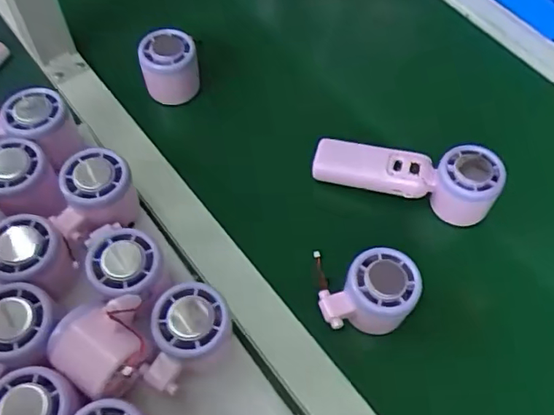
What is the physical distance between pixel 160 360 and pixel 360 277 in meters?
0.163

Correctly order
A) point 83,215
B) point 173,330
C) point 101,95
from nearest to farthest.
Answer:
point 173,330, point 83,215, point 101,95

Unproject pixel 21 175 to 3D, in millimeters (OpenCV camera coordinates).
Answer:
(-207, -26, 442)

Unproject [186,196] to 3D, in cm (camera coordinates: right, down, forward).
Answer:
(-8.4, -1.0, 51.1)

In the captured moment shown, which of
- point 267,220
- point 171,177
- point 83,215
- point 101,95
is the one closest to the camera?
point 83,215

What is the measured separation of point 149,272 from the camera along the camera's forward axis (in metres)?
0.403

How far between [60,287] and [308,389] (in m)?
0.213

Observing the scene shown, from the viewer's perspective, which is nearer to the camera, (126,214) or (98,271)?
(98,271)

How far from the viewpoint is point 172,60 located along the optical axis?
53.8 centimetres

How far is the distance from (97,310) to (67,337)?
1.08 inches

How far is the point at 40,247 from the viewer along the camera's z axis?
16.48 inches

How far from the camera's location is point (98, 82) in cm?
59.3

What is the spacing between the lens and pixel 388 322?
0.434 m

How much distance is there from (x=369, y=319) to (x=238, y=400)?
120mm

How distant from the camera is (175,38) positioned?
1.809ft

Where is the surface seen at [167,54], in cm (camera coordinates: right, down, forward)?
(-10.8, -15.1, 53.7)

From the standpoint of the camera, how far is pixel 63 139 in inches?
19.40

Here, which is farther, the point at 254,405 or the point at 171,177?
the point at 171,177

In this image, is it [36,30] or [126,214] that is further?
[36,30]

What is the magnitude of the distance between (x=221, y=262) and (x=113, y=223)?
10.2cm

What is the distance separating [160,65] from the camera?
53.8 centimetres

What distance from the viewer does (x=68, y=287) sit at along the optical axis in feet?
1.419
